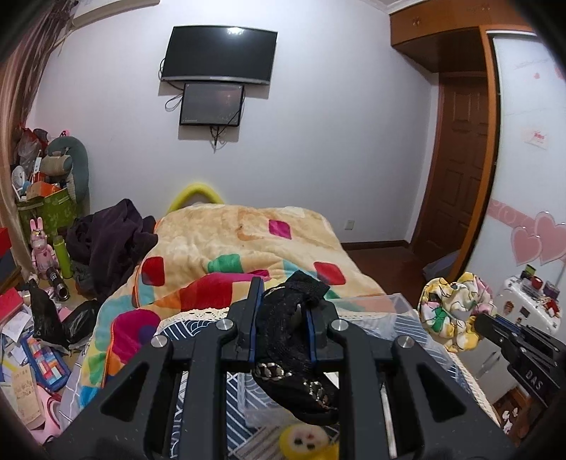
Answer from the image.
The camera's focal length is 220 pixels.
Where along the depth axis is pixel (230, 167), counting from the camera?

Around 1.412 m.

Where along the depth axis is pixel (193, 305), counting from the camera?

Around 0.427 m.

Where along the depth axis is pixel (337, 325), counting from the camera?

Around 0.077 m.

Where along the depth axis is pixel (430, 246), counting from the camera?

Around 1.834 m.

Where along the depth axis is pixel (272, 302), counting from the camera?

Around 0.096 m.

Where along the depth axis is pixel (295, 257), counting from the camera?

Around 0.628 m.

